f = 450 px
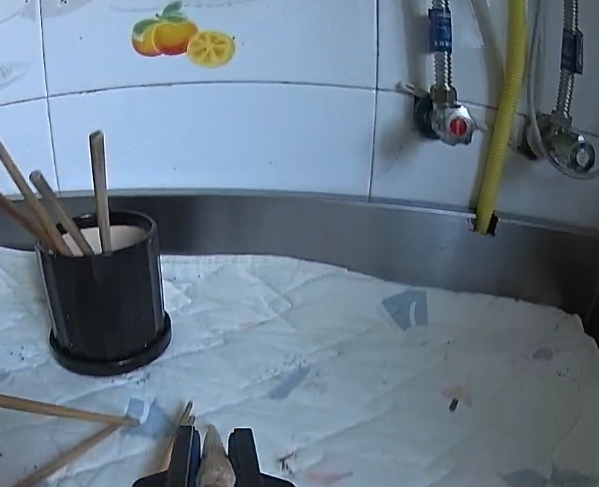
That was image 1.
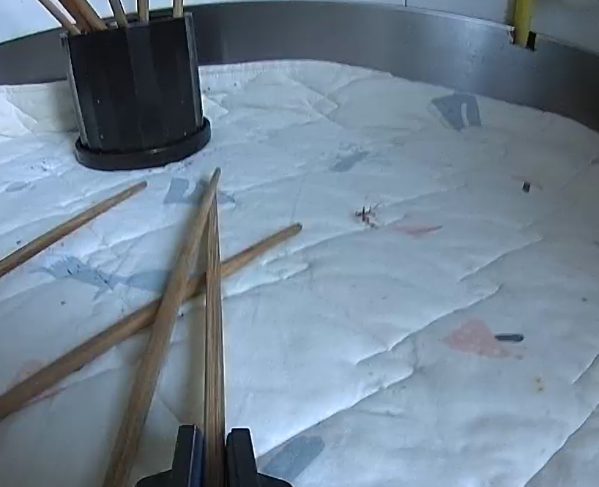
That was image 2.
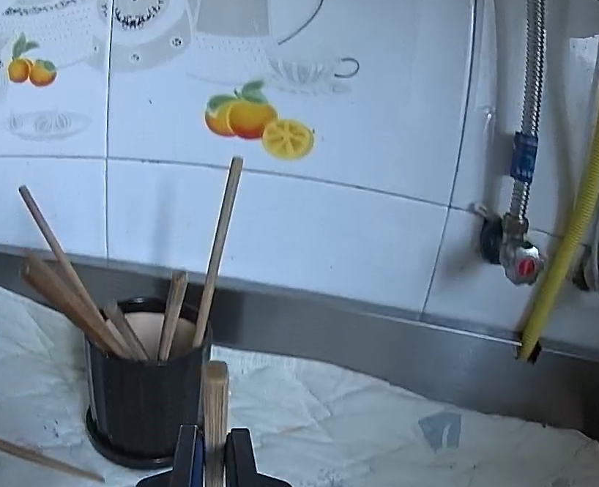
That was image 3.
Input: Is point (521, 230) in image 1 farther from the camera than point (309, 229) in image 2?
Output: Yep.
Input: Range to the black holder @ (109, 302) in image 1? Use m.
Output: 0.321 m.
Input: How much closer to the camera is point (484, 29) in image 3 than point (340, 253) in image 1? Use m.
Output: 0.092 m.
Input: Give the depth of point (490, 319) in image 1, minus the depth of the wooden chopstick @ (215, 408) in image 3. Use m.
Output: 0.314 m.
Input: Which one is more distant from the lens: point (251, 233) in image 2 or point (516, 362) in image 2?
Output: Point (251, 233) in image 2.
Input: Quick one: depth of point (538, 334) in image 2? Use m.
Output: 0.180 m.
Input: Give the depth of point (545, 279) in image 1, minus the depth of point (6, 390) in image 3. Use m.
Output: 0.093 m.
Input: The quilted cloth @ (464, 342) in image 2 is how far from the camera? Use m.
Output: 0.174 m.
